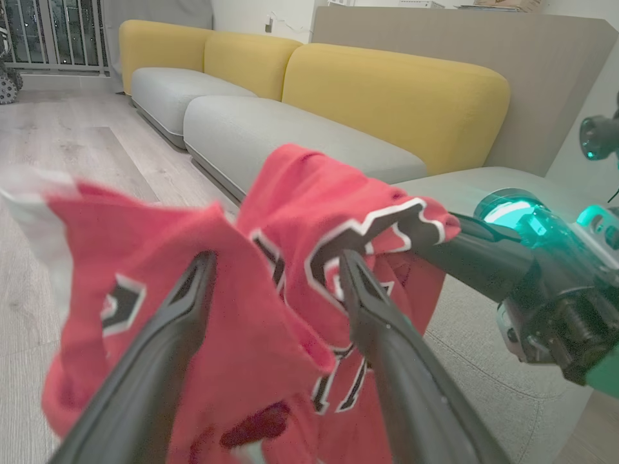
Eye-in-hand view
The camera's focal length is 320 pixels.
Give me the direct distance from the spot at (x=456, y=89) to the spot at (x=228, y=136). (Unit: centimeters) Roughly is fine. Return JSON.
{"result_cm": 89}

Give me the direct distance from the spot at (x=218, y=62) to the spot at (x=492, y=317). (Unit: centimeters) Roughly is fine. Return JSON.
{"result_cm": 261}

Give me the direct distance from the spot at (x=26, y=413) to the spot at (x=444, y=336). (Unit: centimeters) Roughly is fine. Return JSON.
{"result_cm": 74}

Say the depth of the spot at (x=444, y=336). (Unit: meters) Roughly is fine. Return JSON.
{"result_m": 0.44}

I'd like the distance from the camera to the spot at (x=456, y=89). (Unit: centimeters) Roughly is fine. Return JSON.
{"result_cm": 115}

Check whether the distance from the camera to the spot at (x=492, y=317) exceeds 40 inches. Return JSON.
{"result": false}

